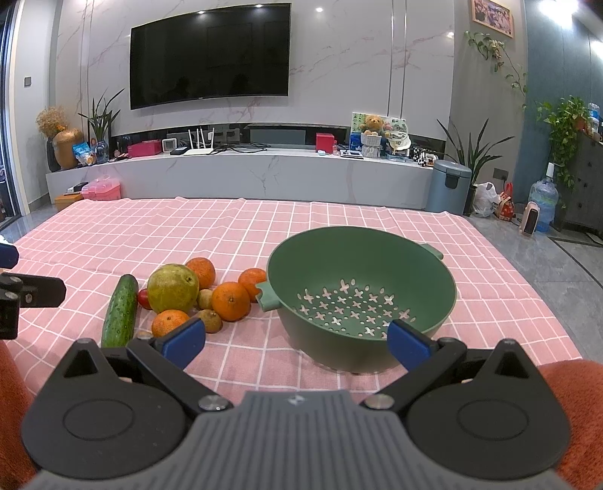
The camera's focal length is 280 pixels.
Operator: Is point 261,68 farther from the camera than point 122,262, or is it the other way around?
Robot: Point 261,68.
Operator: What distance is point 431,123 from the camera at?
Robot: 1.71 m.
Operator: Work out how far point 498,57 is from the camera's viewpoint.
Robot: 1.33 m.
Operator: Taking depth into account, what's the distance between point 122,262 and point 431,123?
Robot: 2.04 m.
